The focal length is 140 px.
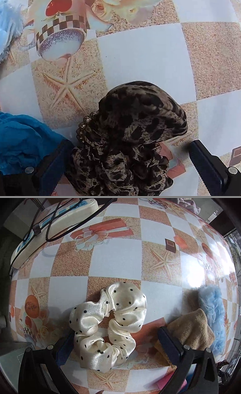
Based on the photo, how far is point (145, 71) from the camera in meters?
0.099

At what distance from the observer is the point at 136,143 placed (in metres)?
0.078

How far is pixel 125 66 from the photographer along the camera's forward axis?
0.326ft

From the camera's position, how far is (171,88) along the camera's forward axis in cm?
9.9

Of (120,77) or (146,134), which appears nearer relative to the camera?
(146,134)

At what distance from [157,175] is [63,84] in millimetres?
98

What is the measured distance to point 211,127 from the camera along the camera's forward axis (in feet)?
0.327

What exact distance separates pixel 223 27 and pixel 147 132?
0.112 metres

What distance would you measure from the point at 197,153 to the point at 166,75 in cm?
6.5

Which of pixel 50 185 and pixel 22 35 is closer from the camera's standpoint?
pixel 50 185

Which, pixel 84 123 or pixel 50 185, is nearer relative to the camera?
pixel 50 185

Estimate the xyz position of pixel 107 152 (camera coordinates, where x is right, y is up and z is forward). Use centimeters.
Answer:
(-0.9, -3.4, 8.3)

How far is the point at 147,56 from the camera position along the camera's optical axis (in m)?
0.097

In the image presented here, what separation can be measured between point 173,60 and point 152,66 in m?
0.017

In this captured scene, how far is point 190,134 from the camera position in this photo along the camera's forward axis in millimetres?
103

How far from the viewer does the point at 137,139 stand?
2.98 inches

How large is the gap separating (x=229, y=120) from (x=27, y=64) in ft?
0.636

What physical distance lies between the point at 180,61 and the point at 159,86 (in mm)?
25

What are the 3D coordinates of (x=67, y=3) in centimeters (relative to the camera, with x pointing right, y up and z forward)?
(-4.8, 8.3, 9.4)

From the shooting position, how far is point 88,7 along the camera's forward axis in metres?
0.094

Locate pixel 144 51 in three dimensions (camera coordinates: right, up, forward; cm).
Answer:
(1.7, 3.4, 9.7)
